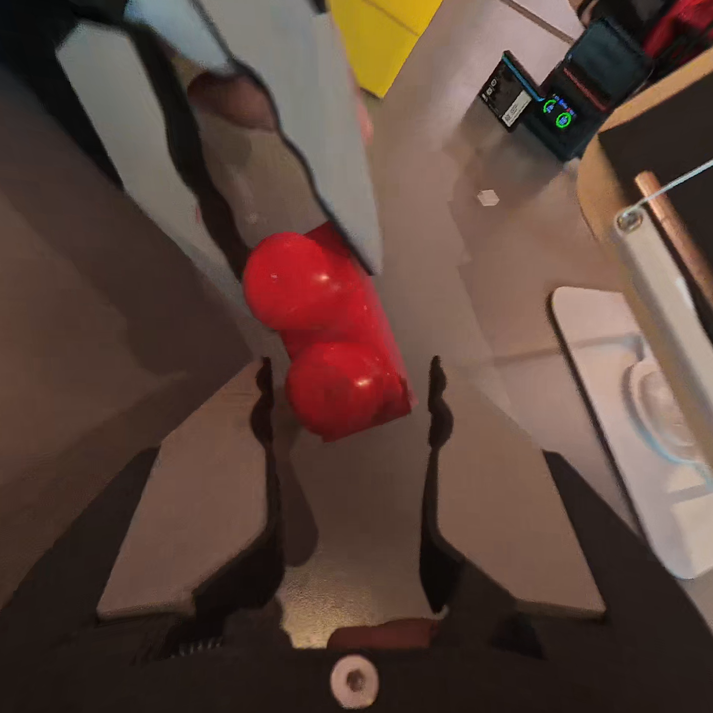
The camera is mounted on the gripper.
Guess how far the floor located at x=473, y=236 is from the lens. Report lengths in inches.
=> 13.0 inches
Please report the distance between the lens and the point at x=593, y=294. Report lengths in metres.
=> 0.366 metres
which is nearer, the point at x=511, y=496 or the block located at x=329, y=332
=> the point at x=511, y=496
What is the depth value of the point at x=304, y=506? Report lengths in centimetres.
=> 17.5 centimetres
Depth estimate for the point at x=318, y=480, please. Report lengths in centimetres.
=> 18.3 centimetres
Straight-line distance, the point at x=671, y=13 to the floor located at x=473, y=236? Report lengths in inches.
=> 97.8 inches
